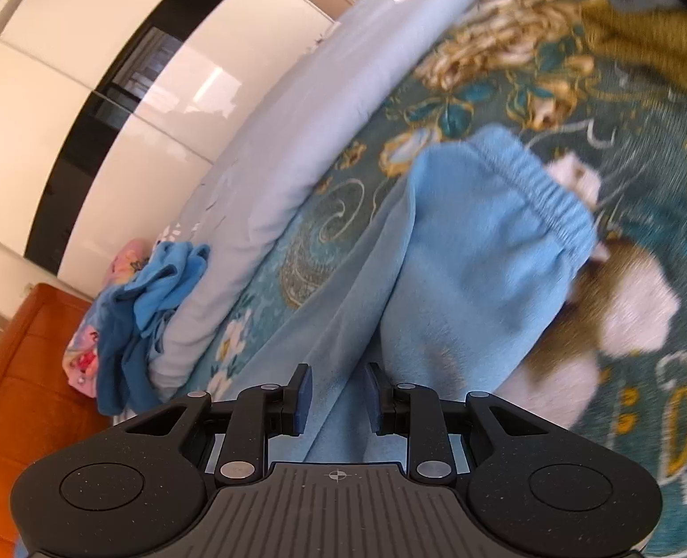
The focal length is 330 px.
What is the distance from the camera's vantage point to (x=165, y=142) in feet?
4.616

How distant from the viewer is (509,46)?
0.246 metres

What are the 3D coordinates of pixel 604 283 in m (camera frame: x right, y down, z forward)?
(0.122, 0.000, 0.119)

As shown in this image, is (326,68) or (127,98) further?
(127,98)

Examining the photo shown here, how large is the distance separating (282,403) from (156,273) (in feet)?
1.447

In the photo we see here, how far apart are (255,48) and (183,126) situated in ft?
1.795

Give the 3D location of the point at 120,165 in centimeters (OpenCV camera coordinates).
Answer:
(-113.7, -59.9, 135.1)

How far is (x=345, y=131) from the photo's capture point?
0.390 m

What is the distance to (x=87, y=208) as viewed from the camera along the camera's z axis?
1.350 m

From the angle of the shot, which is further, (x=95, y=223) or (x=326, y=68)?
(x=95, y=223)

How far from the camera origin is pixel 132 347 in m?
0.468

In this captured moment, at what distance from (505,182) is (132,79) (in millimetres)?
1816

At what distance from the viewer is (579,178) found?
14.9 centimetres

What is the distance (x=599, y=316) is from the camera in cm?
11.6

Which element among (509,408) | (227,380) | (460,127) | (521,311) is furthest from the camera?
(227,380)

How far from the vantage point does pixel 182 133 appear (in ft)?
4.664

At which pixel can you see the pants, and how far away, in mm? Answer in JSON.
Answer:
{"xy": [470, 268], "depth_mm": 135}

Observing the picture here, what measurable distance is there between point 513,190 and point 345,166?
0.275 metres
